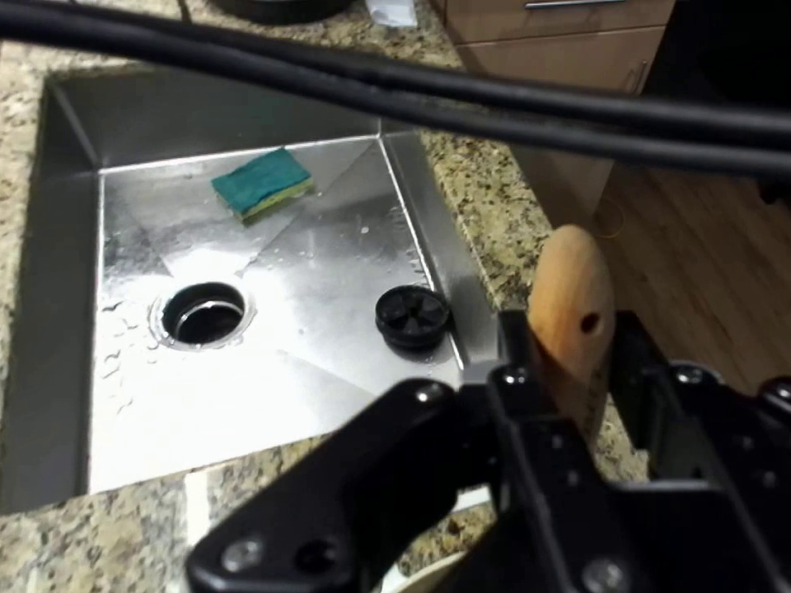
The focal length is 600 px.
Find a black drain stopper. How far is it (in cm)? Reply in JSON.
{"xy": [413, 314], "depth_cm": 69.3}
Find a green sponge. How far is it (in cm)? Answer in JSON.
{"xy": [270, 179], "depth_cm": 80.2}
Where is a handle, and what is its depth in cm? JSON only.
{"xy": [570, 299], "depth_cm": 15.4}
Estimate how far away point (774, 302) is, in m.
1.710
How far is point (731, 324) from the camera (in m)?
1.651
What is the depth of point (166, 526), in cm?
40.6
